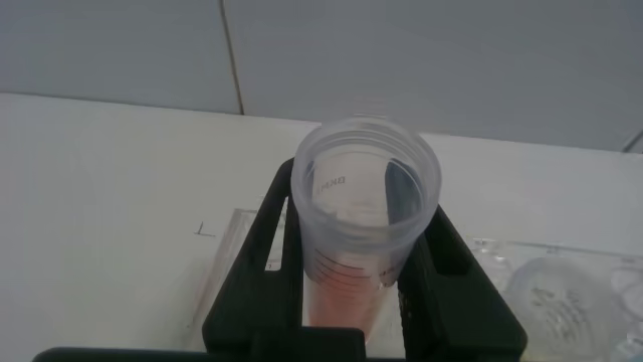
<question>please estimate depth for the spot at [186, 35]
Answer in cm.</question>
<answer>It's 29.6 cm away.</answer>
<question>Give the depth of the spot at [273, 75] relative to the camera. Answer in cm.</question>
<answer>31.6 cm, roughly.</answer>
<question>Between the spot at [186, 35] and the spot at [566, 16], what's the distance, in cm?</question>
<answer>Around 31.5 cm.</answer>
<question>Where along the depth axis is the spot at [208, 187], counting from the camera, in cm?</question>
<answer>Roughly 29.5 cm from the viewpoint.</answer>
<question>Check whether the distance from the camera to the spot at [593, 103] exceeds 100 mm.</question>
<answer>Yes.</answer>
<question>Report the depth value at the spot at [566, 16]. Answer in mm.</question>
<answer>It's 248 mm away.</answer>
